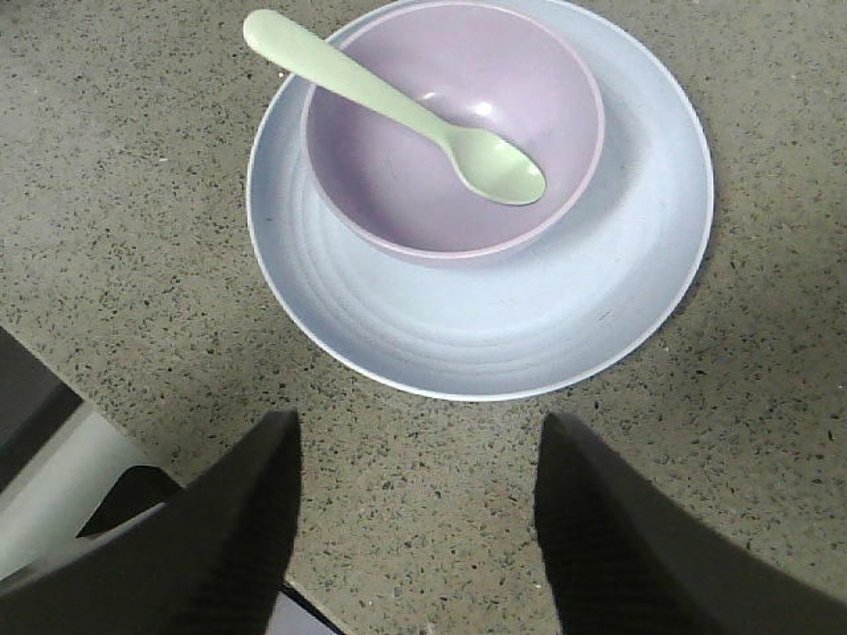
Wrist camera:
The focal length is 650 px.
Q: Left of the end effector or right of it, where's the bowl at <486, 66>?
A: Right
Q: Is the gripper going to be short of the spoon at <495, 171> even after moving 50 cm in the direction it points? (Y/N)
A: N
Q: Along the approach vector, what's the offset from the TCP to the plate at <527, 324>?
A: 19 cm
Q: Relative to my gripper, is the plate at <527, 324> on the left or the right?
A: Right
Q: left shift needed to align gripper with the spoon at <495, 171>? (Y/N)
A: N
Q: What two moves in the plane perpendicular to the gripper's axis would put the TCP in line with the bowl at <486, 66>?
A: Right: 3 cm and up: 6 cm
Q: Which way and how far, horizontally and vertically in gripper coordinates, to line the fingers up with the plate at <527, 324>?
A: Right: 5 cm and down: 6 cm
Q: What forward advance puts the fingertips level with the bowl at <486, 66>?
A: 25 cm
